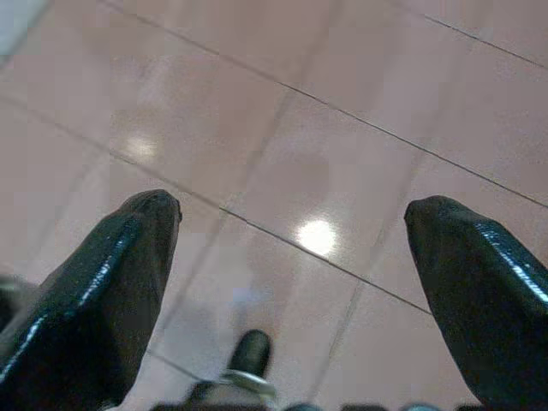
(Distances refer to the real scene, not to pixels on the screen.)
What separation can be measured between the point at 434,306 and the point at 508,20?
3.385ft

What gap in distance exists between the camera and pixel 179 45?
78.8 centimetres

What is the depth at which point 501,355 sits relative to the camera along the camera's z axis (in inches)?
2.55

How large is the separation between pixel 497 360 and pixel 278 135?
2.241 feet

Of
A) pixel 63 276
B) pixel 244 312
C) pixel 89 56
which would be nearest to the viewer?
pixel 63 276

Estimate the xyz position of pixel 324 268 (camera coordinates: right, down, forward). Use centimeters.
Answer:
(9.4, 12.8, 66.3)

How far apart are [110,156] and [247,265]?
356mm

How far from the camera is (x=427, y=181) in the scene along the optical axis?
718 mm

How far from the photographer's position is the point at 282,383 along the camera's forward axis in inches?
23.91

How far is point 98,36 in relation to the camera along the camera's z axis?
2.641ft

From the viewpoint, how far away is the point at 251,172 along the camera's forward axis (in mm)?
705

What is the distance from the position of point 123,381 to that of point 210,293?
0.59 meters

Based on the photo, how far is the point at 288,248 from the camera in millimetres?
670

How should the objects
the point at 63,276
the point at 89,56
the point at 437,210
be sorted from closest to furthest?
1. the point at 63,276
2. the point at 437,210
3. the point at 89,56

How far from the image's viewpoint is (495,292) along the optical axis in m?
0.07

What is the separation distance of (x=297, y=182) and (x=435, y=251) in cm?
62.0

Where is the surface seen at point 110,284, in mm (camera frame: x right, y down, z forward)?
(-30, 15, 63)

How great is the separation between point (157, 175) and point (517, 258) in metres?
0.69

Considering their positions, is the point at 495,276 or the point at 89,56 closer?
the point at 495,276

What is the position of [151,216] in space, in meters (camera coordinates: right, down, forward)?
(-0.029, 0.004, 0.082)

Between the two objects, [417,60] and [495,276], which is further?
[417,60]

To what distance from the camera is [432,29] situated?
829 millimetres

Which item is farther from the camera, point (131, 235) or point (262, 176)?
point (262, 176)
